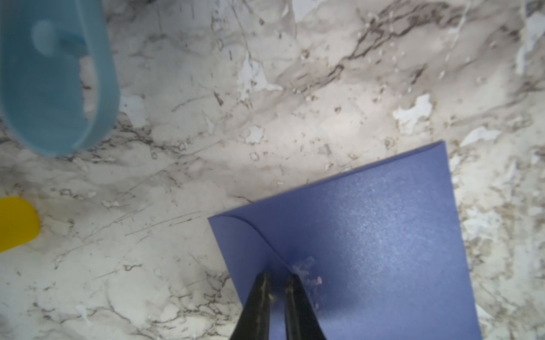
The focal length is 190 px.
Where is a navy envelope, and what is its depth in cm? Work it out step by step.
Location: (368, 236)
Opposite edges: (234, 283), (462, 240)
Span in pixels = sqrt((462 - 234)^2 + (283 - 240)^2) = 232 px
Physical span: about 11.2 cm
Depth = focal length * physical span / span in pixels = 190 * 11.2 / 232 = 9.2 cm
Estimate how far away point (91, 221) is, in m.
0.108
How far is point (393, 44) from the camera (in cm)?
7.7
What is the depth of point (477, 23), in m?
0.073
